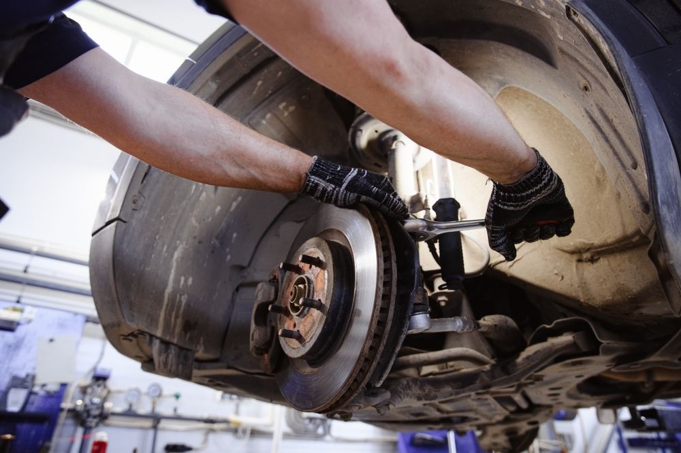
the brake disc max extent: 29.5 centimeters
depth of the wrench: 88.9 centimeters
camera range to the brake disc: 86.2 centimeters
